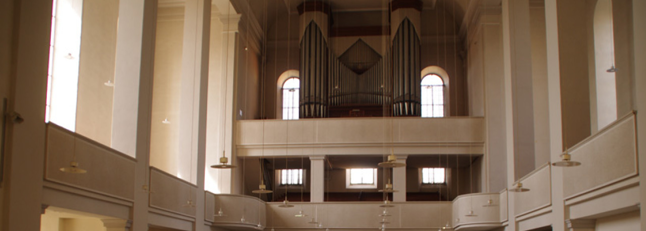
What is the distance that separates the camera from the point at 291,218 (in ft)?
75.4

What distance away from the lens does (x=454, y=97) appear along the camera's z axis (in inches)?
1052

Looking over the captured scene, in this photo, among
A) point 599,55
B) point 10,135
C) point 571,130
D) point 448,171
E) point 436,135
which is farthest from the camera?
point 448,171

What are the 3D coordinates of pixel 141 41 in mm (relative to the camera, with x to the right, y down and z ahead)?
(-4107, -1673, 14944)

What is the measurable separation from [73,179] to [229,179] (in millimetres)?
10846

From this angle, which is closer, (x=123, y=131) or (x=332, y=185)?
(x=123, y=131)

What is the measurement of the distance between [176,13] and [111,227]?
11.2 m

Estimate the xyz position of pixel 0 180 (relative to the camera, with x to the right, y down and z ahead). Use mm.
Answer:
(-4664, 942, 9579)

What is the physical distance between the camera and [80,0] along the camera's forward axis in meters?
17.9

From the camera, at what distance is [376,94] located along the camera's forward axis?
25.3m

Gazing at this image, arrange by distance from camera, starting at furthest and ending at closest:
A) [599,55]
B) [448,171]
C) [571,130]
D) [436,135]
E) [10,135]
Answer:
[448,171] → [436,135] → [599,55] → [571,130] → [10,135]

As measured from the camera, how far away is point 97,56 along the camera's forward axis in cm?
1846

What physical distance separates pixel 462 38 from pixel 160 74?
39.5 ft

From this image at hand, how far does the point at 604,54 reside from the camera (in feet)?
56.6

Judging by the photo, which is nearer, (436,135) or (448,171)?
(436,135)

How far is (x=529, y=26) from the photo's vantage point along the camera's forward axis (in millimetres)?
17924

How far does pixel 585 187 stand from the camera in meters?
12.6

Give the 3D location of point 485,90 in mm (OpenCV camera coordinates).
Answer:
(5485, -832, 22221)

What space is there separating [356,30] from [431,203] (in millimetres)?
8345

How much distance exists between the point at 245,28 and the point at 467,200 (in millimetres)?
10228

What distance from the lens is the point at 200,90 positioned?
1871 cm

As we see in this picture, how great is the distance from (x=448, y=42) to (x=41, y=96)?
19383mm

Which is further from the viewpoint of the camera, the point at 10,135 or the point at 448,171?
the point at 448,171
